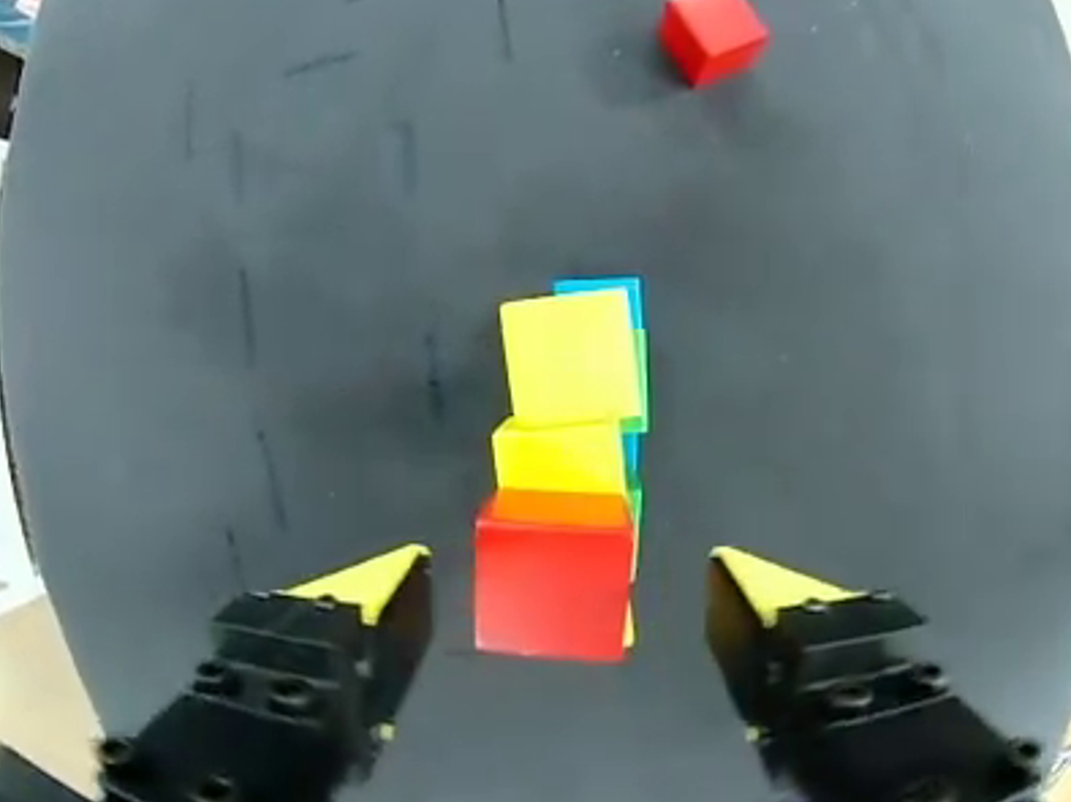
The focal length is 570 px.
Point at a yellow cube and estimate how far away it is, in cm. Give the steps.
Position in the image: (569, 343)
Edges: (562, 297), (579, 423)
Size in the image = √((579 - 562)² + (423 - 297)²) = 127 px
True size ≈ 3.0 cm
Depth = focal length · true size / size in the image = 570 · 3.0 / 127 = 13.5 cm
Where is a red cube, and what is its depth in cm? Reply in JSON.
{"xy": [555, 553], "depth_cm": 10.4}
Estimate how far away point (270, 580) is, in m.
0.225
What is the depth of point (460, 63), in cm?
22.3
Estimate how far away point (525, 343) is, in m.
0.133
